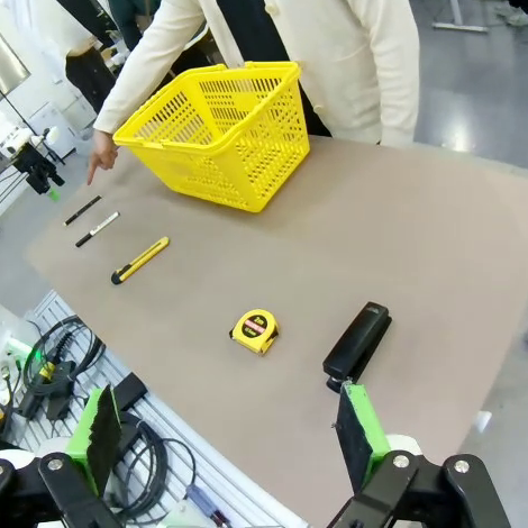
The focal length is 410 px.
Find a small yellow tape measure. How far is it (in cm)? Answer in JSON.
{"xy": [256, 331], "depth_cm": 56.5}
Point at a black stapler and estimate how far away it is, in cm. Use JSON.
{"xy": [355, 347], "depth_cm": 45.7}
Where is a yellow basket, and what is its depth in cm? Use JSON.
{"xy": [228, 148], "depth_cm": 60.1}
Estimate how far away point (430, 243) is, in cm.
54.2
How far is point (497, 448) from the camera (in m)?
0.929
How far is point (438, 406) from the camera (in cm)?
40.7
